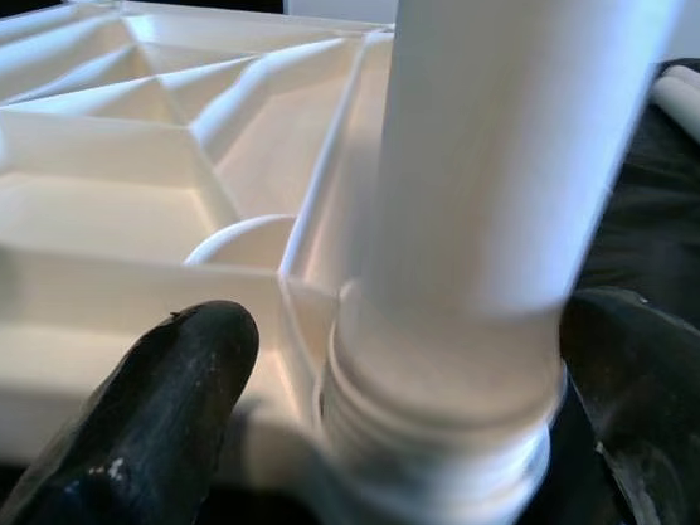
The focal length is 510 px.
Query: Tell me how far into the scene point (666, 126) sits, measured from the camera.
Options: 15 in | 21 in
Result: 15 in
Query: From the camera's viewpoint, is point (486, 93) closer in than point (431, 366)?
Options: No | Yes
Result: Yes
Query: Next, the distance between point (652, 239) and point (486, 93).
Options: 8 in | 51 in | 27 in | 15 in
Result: 8 in
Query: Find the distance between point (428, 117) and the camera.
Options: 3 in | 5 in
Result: 3 in
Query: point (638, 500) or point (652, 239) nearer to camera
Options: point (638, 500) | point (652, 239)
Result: point (638, 500)
